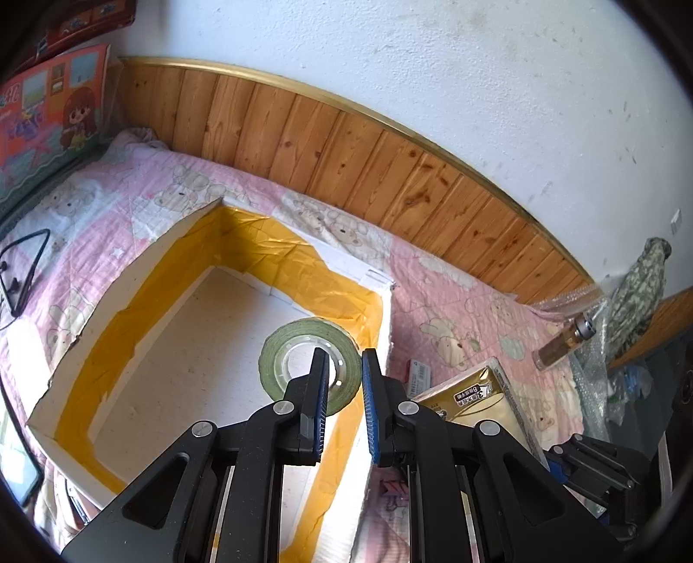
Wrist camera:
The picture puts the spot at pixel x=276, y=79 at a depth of 377 millimetres.
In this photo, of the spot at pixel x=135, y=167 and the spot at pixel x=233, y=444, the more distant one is the spot at pixel x=135, y=167.
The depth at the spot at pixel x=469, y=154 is 446 millimetres.
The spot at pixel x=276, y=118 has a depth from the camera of 433 millimetres.
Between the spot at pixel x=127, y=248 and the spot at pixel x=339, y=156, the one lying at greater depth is the spot at pixel x=339, y=156.
